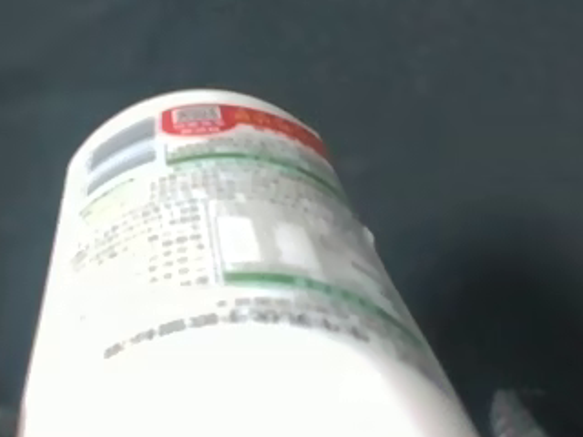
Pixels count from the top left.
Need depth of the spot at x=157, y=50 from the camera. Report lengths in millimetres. It's about 329 millimeters away.
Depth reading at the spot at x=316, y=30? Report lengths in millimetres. 322 millimeters from the camera.
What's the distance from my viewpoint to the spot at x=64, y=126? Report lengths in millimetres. Estimated at 336 millimeters.
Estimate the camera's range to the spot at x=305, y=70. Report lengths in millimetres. It's 325 millimeters away.
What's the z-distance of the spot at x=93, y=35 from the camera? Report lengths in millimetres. Looks like 330 millimeters.
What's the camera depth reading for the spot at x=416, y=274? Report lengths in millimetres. Its depth is about 331 millimeters.
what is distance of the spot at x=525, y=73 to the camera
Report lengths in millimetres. Maybe 317 millimeters.
